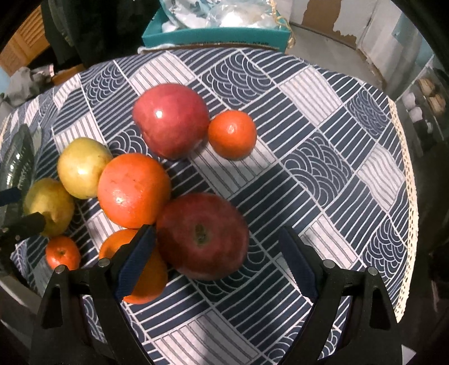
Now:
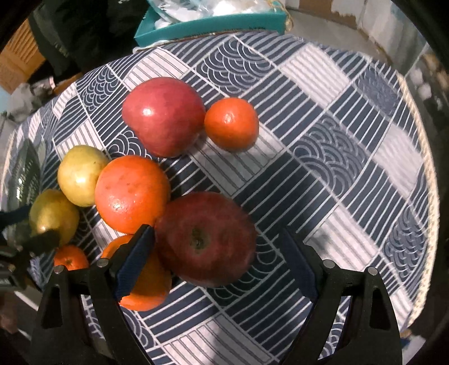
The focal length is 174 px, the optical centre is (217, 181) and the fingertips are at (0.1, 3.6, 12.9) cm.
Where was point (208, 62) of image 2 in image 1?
[213, 73]
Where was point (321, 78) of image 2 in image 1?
[316, 98]
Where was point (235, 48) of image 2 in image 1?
[240, 63]
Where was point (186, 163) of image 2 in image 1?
[185, 166]
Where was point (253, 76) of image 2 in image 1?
[254, 91]
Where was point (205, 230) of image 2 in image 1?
[207, 227]
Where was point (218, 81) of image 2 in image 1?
[221, 92]
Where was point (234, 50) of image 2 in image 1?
[239, 64]
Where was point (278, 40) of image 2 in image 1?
[280, 58]
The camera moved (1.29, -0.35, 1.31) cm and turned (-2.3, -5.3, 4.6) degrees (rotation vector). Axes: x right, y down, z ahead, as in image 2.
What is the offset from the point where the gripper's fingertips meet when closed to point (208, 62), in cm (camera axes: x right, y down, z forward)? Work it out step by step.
Same point in image 1: (213, 73)
Lens distortion: large, but it mostly cancels out here
Corrected for the turn = (213, 73) rotated by (2.3, 5.3, -4.6) degrees = (220, 63)
Disparity in x = 220 - 208 = 12 px
Pixels from centre = 220 - 217 = 3 px
Depth = (focal length · move right - pixels from centre · move ahead) / disparity = (174 · 1.29 - 3 · 1.31) / 12 = (224.46 - 3.93) / 12 = 220.53 / 12 = 18.4 cm
Right of the camera ≈ -1.1 cm
Down from the camera ≈ -15.2 cm
Offset = (right, down, depth) - fingertips = (-1.1, -15.2, 18.4) - (0.1, 3.6, 12.9) = (-1.2, -18.8, 5.5) cm
Between the fingers? no
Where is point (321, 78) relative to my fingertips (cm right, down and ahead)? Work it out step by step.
Same point in image 1: (316, 98)
Lens distortion: too large to triangulate
Depth ≈ 15.5 cm
Right of the camera ≈ 12.8 cm
Down from the camera ≈ -12.6 cm
Offset = (right, down, depth) - fingertips = (12.8, -12.6, 15.5) - (0.1, 3.6, 12.9) = (12.7, -16.2, 2.6) cm
Between the fingers? no
